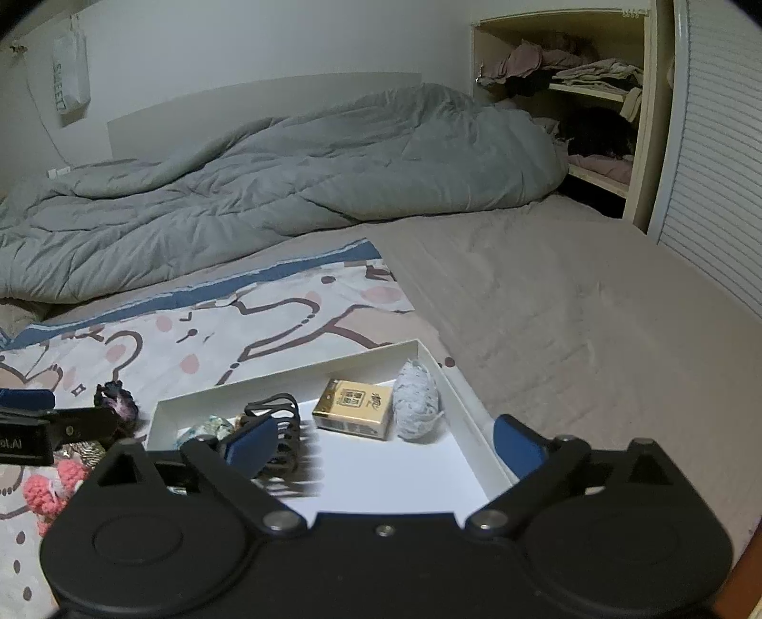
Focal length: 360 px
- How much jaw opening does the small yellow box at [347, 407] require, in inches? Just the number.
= 3.1
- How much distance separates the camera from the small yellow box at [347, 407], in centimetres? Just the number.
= 35.2
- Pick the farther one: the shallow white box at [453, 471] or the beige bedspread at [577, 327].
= beige bedspread
